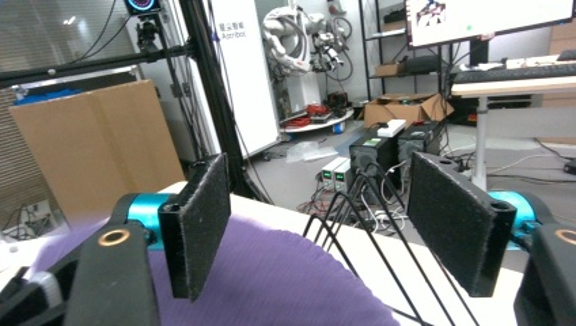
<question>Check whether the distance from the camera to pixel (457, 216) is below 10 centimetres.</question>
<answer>yes</answer>
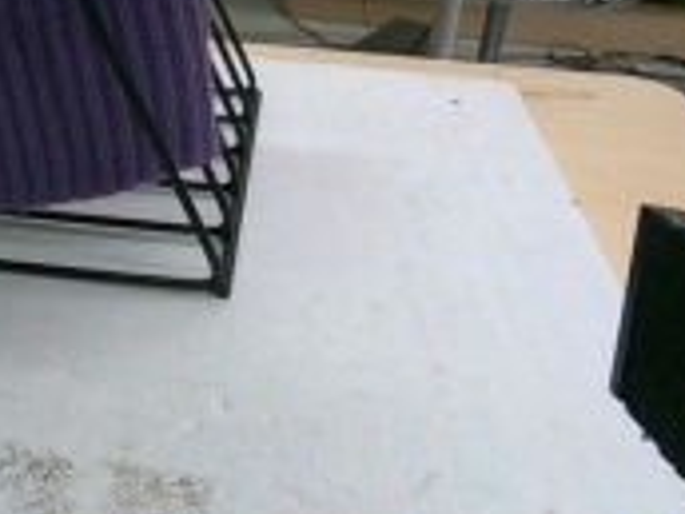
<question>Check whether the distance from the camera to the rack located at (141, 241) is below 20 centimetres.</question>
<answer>no</answer>
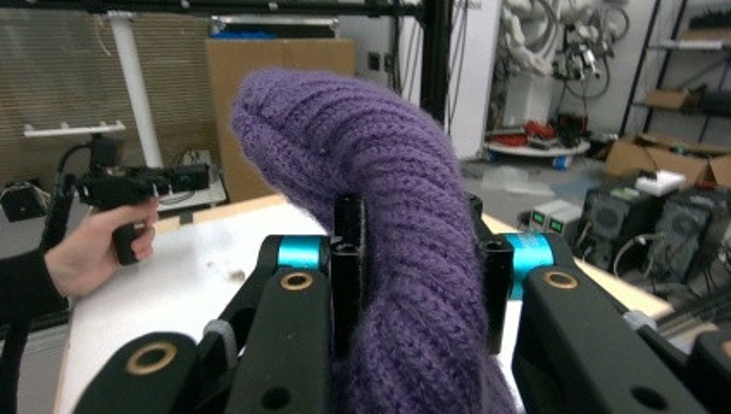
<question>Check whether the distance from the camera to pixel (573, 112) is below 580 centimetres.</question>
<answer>yes</answer>
